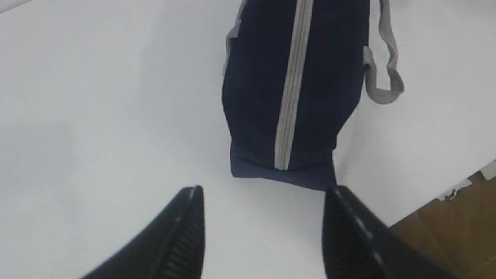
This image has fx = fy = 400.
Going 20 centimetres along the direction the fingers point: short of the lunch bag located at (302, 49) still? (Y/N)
Y
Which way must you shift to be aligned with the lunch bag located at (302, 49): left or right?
right
